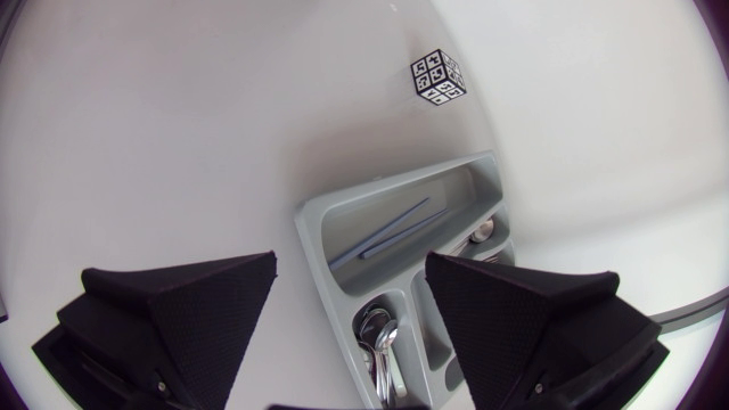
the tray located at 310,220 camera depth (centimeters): 18
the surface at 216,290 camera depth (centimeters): 6
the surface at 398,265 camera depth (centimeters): 23
